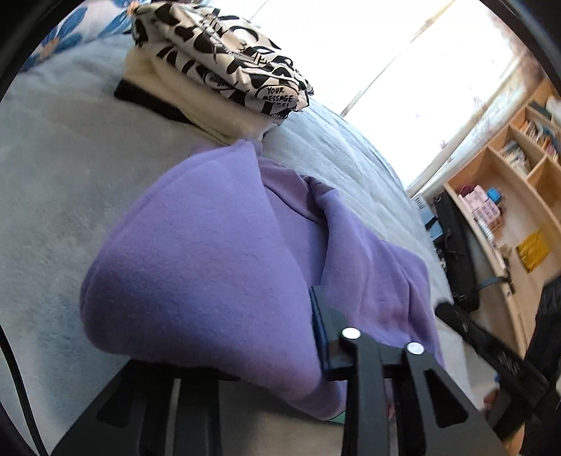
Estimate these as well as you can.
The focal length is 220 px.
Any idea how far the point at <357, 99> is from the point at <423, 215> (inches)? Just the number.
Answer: 33.0
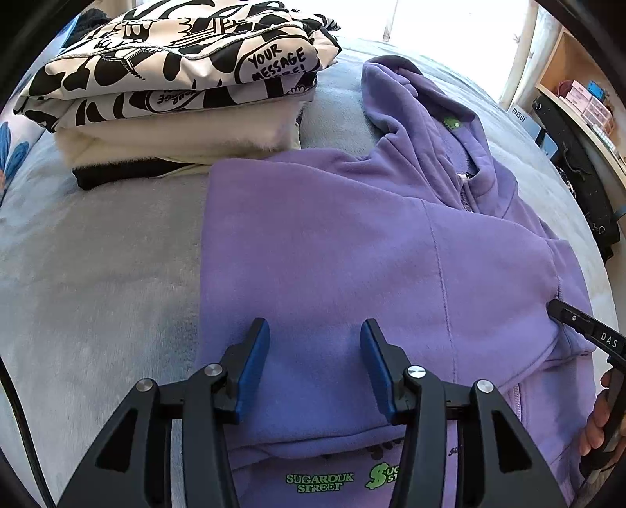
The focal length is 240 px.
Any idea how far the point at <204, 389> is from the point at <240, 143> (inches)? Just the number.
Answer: 6.4
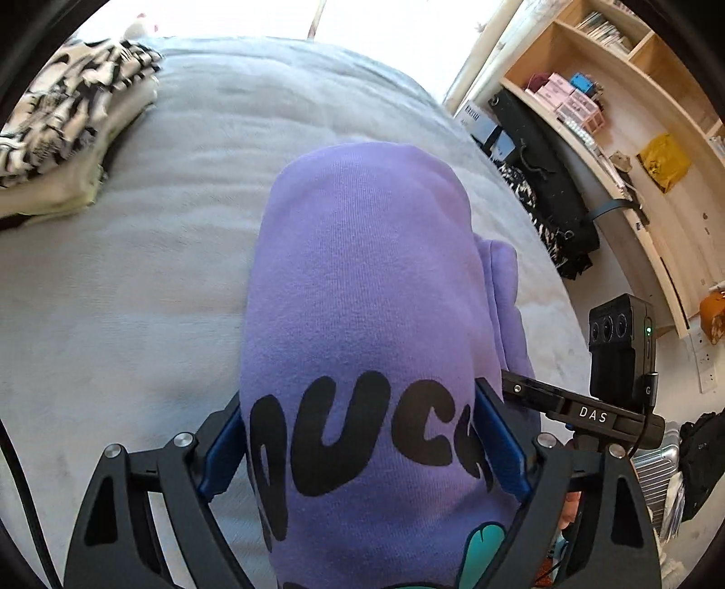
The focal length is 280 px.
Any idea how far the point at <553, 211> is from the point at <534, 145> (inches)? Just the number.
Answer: 9.9
